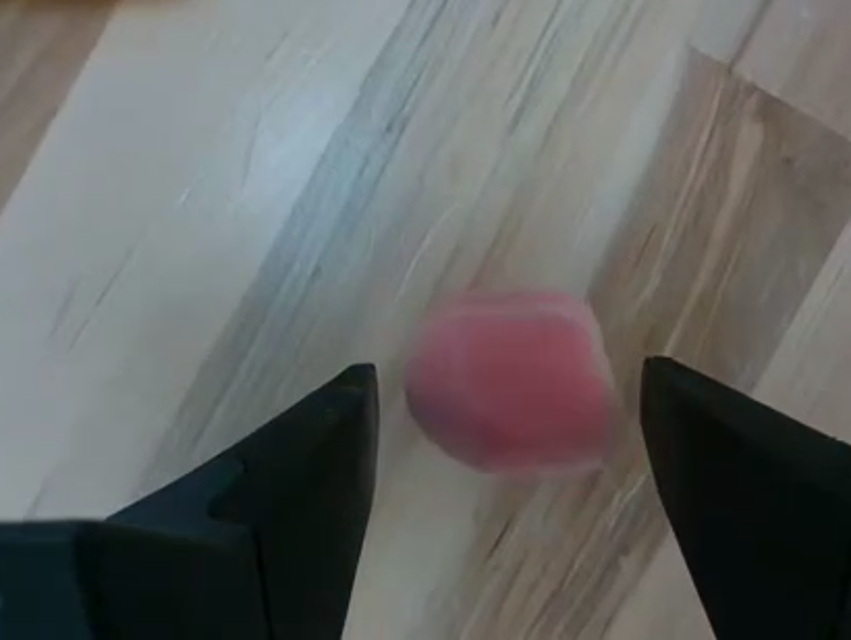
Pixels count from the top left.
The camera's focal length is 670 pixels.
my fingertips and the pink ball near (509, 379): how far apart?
1.4cm
